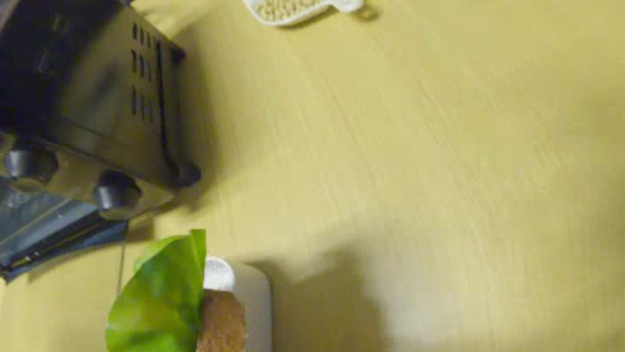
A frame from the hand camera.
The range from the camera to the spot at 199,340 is 10.3 cm.
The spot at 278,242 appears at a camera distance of 27.1 cm.
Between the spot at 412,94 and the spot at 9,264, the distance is 50.2 cm.
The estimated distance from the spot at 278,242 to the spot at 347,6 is 23.4 cm.
